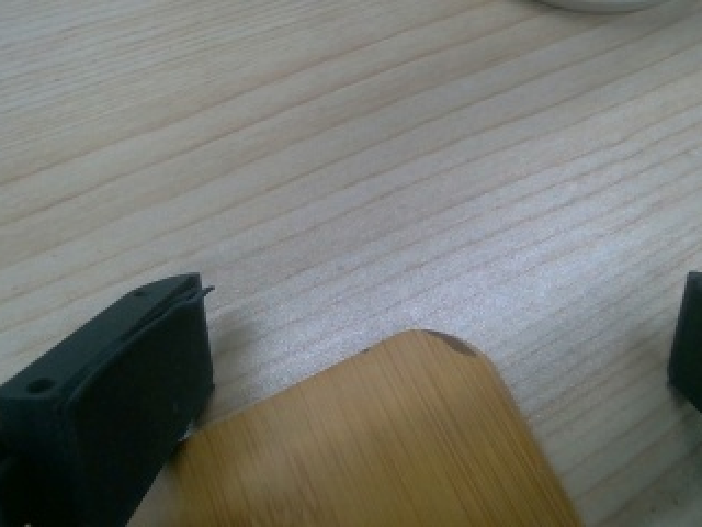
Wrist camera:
1. how far is it the surface at (198, 332) to the bamboo mat located at (382, 438)
Report lengths in cm. Tell me briefly.
3.6 cm or so.
2. how far is it the surface at (97, 310) to the surface at (556, 203)
Report lengths in cm. Tell me briefly.
10.5 cm or so.
3. how far is it the surface at (648, 284) to the surface at (542, 464)
Report lengths in cm. Tell me briefly.
4.9 cm or so.
4. how far is it the surface at (82, 31) to the surface at (216, 146)
Report lengths in cm. Tell me briefly.
5.8 cm or so.
5. What is the depth value of the surface at (556, 203), in cm? Answer in a sentence.
The camera is 10.9 cm from the surface at (556, 203).
6. What depth does the camera see the bamboo mat located at (382, 438) at, in cm? Tell me briefly.
8.3 cm.
7. What's the z-distance of the surface at (648, 284) from the camera, in cm? Tell me briefly.
10.0 cm.
8. The surface at (216, 146) nearer to the lens than the surface at (198, 332)? True or false?
False.
